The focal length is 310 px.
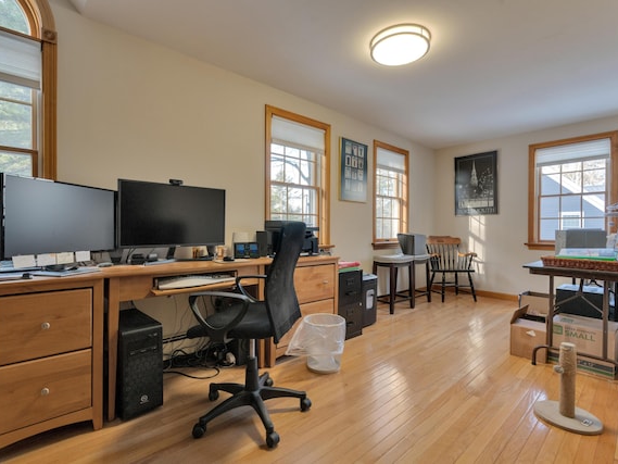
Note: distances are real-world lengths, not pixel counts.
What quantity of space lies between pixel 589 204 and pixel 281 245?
4670mm

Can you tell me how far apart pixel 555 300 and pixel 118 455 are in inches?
140

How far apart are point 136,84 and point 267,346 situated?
7.40 feet

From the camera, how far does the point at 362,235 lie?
4.25m

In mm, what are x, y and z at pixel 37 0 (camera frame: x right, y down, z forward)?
(-1717, -1461, 1908)

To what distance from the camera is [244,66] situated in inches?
109

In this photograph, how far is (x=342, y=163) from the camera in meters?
3.92

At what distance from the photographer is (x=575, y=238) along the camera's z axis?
11.8ft

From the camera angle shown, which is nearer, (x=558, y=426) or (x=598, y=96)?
(x=558, y=426)

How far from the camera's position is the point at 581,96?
11.1 feet

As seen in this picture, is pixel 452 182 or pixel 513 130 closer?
pixel 513 130

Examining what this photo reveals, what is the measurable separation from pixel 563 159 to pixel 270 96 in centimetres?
413

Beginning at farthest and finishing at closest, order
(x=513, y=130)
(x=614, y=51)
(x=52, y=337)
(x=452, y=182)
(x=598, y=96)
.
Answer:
(x=452, y=182) > (x=513, y=130) > (x=598, y=96) > (x=614, y=51) > (x=52, y=337)

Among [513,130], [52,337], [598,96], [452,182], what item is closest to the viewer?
[52,337]

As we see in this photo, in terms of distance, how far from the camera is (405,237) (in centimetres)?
437

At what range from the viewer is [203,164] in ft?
8.85

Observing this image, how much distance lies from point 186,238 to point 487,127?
4.35 metres

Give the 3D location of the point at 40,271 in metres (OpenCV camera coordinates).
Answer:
(-1.46, 0.21, 1.65)

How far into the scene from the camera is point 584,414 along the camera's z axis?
1.79 metres

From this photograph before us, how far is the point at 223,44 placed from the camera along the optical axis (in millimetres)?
2423

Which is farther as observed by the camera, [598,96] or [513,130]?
[513,130]

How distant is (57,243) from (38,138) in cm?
83

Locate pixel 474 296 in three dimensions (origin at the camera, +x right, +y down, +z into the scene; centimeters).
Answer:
(248, 97, 472)
